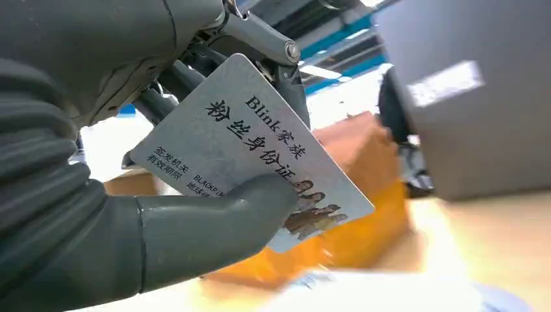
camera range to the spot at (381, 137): 288 millimetres
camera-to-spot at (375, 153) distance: 281 millimetres
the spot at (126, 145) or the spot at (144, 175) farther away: The spot at (126, 145)
